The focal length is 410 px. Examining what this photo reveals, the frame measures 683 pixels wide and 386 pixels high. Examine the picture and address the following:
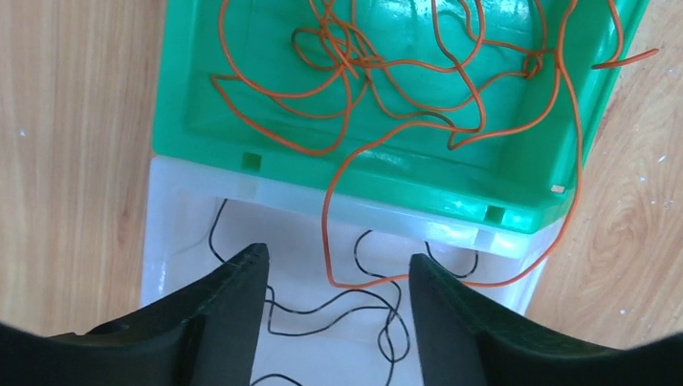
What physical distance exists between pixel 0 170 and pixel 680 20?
0.36 metres

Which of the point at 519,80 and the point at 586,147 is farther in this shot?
the point at 519,80

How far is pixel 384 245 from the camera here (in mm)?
232

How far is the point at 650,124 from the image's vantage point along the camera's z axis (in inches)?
8.69

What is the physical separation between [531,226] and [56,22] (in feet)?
0.78

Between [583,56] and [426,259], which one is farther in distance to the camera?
[583,56]

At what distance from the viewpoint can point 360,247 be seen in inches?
9.16

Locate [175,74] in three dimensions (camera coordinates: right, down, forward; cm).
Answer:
(-5.4, -3.9, 13.6)

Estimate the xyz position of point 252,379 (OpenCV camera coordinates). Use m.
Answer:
(-0.043, 0.090, 0.194)

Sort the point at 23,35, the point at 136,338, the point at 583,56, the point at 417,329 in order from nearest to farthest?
the point at 136,338
the point at 417,329
the point at 583,56
the point at 23,35

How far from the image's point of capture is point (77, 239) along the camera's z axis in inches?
9.25

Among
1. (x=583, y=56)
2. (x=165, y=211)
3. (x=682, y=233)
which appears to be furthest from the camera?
(x=682, y=233)

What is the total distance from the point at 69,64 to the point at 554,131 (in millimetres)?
238

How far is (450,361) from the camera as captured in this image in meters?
0.09

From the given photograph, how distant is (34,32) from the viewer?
0.676 ft

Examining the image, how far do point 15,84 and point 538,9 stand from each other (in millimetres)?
265

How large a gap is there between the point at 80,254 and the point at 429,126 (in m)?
0.21

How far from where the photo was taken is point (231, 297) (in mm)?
102

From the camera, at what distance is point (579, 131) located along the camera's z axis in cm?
17.4

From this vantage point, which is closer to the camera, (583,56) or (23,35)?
(583,56)

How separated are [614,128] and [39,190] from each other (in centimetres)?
31.6

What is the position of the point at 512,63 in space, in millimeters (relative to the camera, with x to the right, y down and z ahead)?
(85, -65, 208)

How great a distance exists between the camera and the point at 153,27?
0.21 metres
